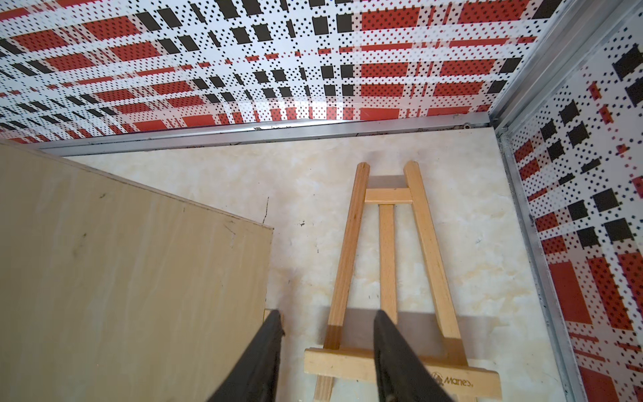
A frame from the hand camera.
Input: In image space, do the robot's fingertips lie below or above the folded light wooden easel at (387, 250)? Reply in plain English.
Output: The robot's fingertips appear below the folded light wooden easel at (387, 250) in the picture.
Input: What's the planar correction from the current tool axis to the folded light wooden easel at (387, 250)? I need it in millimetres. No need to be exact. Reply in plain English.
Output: The gripper should go 83 mm right and 103 mm down.
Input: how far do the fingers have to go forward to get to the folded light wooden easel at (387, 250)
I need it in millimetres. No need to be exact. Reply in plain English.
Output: About 176 mm.
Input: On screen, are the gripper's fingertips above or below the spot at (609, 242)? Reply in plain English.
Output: The gripper's fingertips appear below the spot at (609, 242) in the picture.
